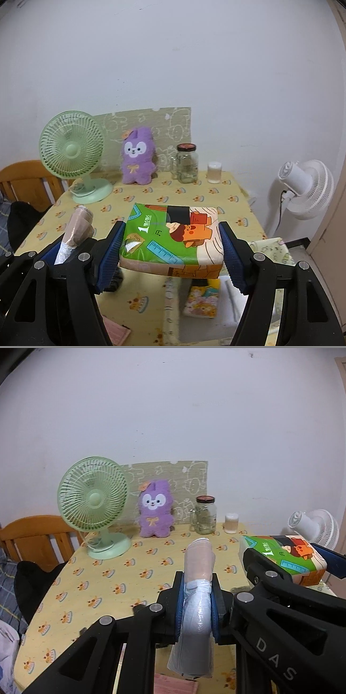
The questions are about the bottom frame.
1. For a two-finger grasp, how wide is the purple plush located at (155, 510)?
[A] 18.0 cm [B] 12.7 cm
[B] 12.7 cm
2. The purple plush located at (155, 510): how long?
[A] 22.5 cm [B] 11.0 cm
[A] 22.5 cm
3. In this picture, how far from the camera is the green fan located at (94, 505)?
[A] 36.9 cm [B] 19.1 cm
[A] 36.9 cm
